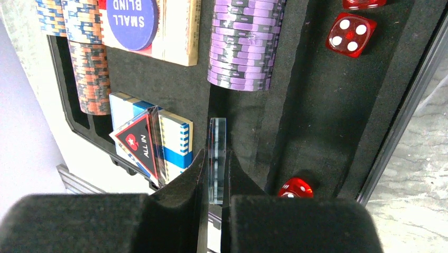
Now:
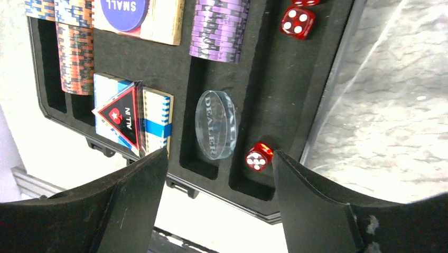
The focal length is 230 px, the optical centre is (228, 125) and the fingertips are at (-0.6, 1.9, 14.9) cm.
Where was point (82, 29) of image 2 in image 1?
[94, 46]
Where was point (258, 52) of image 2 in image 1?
[294, 75]
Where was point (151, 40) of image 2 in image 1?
[164, 60]
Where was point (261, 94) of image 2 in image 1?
[298, 121]
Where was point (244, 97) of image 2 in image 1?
[277, 130]
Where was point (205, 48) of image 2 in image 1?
[226, 76]
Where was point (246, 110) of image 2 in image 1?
[280, 144]
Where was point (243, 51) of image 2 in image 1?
[275, 75]
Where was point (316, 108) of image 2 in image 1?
[377, 150]
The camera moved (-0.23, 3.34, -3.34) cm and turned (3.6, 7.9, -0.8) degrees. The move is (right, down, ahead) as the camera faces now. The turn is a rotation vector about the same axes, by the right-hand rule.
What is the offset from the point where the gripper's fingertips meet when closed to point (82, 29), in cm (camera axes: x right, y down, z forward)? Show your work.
Same point in image 1: (94, 46)
Lens distortion: small
With the camera's turn undone = (94, 46) rotated by (-3.6, -7.9, 0.8) degrees = (52, 53)
Disparity in x = 52 − 82 = -30 px
Pixels from centre = 52 − 228 = -176 px
Depth = (focal length × move right − pixels from centre × move ahead) / disparity = (230 × (-0.23) − (-176) × (-3.34)) / (-30) = (-52.9 − 587.84) / (-30) = -640.74 / (-30) = 21.4 cm
Right of the camera ≈ -13.7 cm
Down from the camera ≈ -9.1 cm
From the fingertips = (right, down, depth) − fingertips = (-13.7, -9.1, 21.4) − (-0.6, 1.9, 14.9) = (-13.1, -11.0, 6.5) cm
Between the fingers? no
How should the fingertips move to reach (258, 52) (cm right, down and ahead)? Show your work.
Same point in image 1: (294, 75)
Lens distortion: small
With the camera's turn undone = (294, 75) rotated by (-3.6, -7.9, 0.8) degrees = (261, 92)
Disparity in y = 92 − 52 = 40 px
Pixels from centre = 92 − 125 = -33 px
Depth = (focal length × move down − pixels from centre × move ahead) / disparity = (230 × 3.34 − (-33) × (-3.34)) / 40 = (768.2 − 110.22) / 40 = 657.98 / 40 = 16.4 cm
Right of the camera = (x − centre x) × depth / focal length = (258 − 228) × 16.4 / 230 = 2.1 cm
Down from the camera = (y − centre y) × depth / focal length = (52 − 125) × 16.4 / 230 = -5.2 cm
From the fingertips = (right, down, depth) − fingertips = (2.1, -5.2, 16.4) − (-0.6, 1.9, 14.9) = (2.7, -7.1, 1.5) cm
Between the fingers? no
